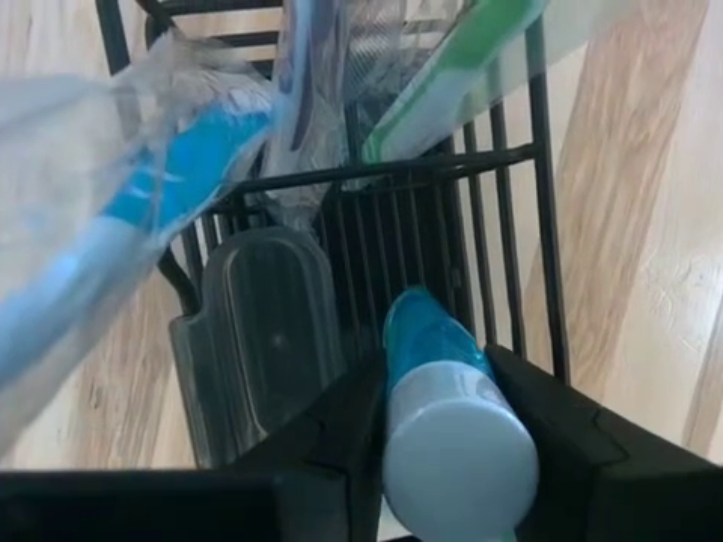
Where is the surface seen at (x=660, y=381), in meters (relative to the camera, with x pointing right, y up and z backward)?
(0.132, -0.049, -0.205)

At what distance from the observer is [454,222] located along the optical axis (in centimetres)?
17.9

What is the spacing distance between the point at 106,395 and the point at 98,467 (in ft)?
0.11

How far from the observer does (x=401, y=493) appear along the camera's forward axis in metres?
0.07

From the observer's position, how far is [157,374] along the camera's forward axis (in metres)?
0.19

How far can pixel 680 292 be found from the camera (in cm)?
20.1

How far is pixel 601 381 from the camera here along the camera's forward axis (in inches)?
8.00

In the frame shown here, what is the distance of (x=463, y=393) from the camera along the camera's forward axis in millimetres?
68

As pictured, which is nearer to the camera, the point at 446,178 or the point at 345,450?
the point at 345,450

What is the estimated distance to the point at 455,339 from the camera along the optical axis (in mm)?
96

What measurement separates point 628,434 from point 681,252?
0.562 feet

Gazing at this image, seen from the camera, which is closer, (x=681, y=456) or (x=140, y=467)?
(x=681, y=456)

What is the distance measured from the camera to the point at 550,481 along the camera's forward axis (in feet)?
0.23

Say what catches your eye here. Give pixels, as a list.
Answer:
- clear plastic lidded case (271, 339)

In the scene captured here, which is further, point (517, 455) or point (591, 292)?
point (591, 292)

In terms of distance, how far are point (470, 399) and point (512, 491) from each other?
0.01 metres

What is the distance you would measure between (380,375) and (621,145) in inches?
6.37

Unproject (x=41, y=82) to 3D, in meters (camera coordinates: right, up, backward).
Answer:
(-0.110, 0.065, -0.174)
